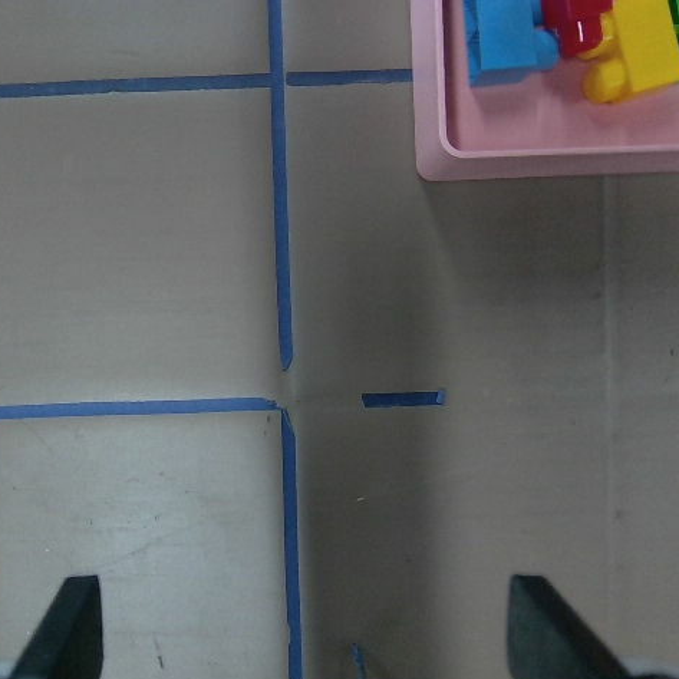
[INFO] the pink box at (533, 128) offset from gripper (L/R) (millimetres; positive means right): +186
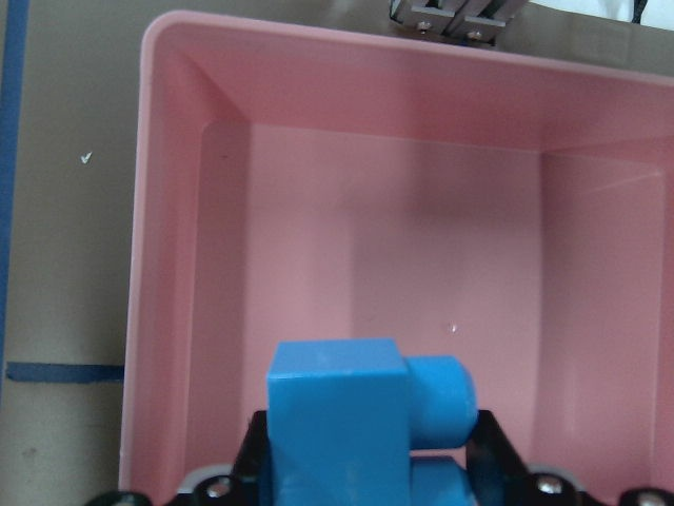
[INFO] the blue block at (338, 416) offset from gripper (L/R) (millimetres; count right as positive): -12
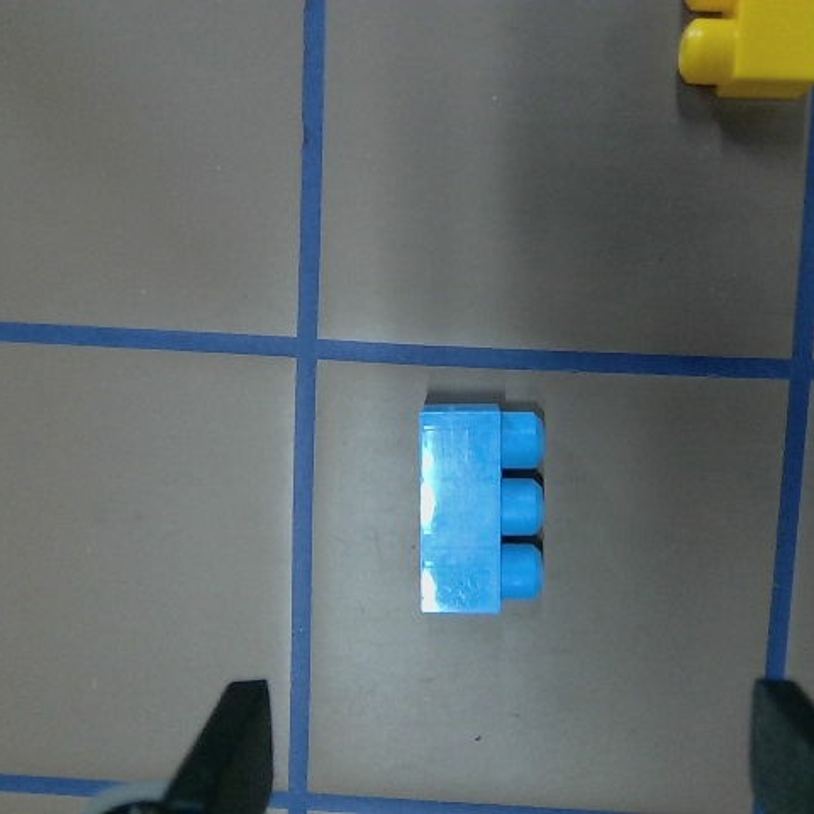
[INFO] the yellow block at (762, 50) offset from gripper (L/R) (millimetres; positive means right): +117
